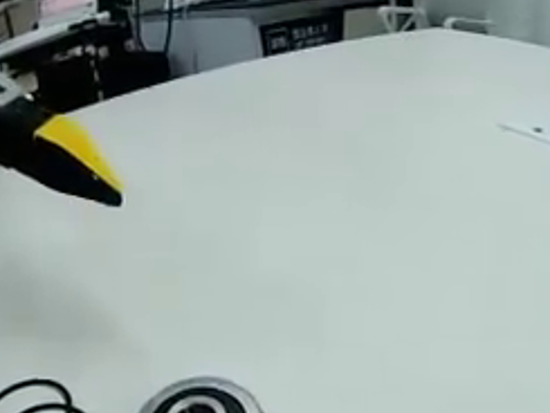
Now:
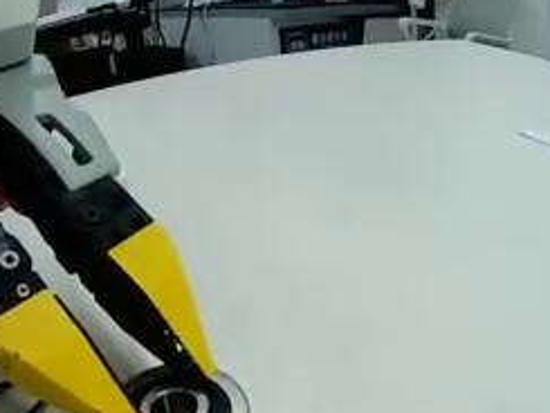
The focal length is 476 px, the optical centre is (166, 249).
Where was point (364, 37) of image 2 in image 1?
[345, 29]
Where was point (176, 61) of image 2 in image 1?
[160, 68]
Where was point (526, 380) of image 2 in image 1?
[513, 373]
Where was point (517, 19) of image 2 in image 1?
[495, 1]
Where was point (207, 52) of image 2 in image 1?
[190, 55]
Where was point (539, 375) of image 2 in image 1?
[526, 368]
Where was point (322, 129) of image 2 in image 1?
[308, 134]
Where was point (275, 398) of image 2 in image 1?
[280, 406]
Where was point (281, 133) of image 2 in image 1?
[269, 141]
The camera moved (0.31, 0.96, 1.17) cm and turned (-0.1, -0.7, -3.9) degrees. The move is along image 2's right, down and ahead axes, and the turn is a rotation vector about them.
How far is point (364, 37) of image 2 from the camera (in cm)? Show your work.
In image 1: (345, 29)
Lens distortion: too large to triangulate
Estimated depth ≈ 194.3 cm
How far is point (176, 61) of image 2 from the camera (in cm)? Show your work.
In image 1: (160, 68)
Lens distortion: too large to triangulate
Estimated depth ≈ 233.3 cm
